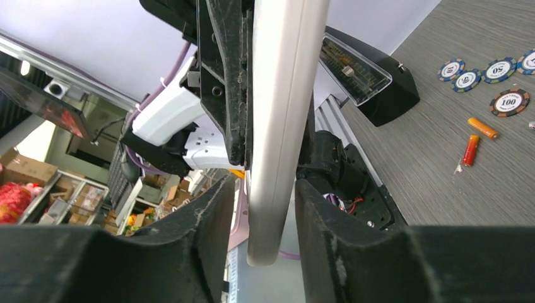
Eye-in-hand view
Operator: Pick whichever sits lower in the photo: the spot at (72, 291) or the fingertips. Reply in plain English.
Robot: In the photo, the spot at (72, 291) appears lower than the fingertips.
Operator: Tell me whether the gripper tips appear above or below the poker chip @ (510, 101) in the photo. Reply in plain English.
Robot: In the photo, the gripper tips are below the poker chip @ (510, 101).
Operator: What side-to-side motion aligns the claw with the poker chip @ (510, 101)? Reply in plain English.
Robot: Compared with the fingertips, the poker chip @ (510, 101) sits off to the side by 31.0 centimeters to the right.
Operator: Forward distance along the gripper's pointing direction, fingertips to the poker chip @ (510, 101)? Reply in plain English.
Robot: The approach depth from the fingertips to the poker chip @ (510, 101) is about 18.7 centimeters.
